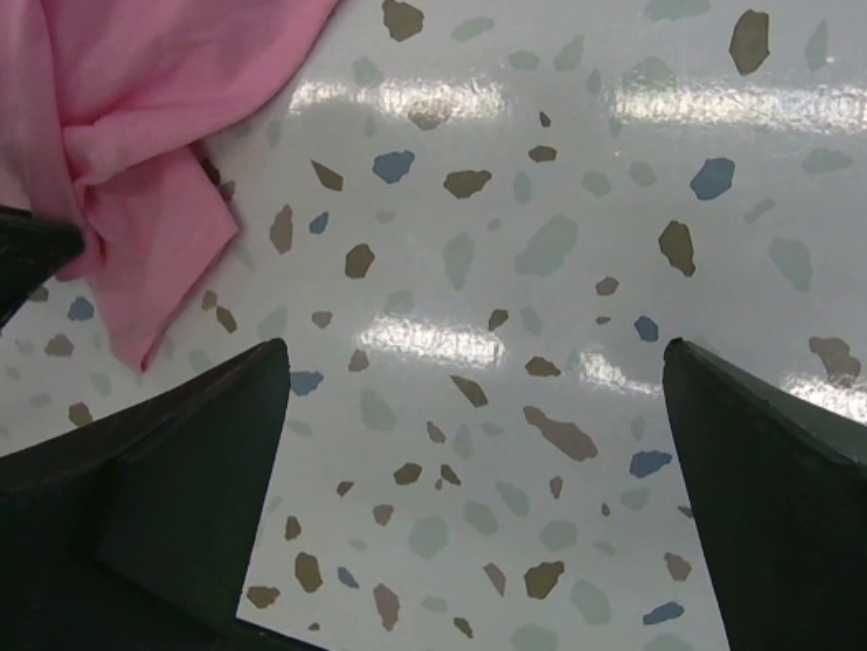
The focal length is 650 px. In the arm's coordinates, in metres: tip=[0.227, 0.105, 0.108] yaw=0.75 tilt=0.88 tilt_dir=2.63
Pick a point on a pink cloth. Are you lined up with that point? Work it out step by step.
Pink cloth: at (127, 10)
Going straight down, the gripper lands at: (569, 314)
Error right in the image ≈ -0.158 m
Error up in the image ≈ 0.114 m
Image right, in the arm's axes = (cos(yaw), sin(yaw)) = (cos(0.75), sin(0.75)) = (0.732, 0.682)
Image up, in the arm's axes = (-sin(yaw), cos(yaw)) = (-0.682, 0.732)
Move = error right × image right + error up × image up = -0.158 × (0.732, 0.682) + 0.114 × (-0.682, 0.732) = (-0.193, -0.024) m
Goal = tip + move = (0.227, 0.105) + (-0.193, -0.024) = (0.034, 0.081) m
Distance to move = √((-0.193)² + (-0.024)²) = 0.194 m
Lined up (within 0.02 m)? 0.194 ≥ 0.02, so no
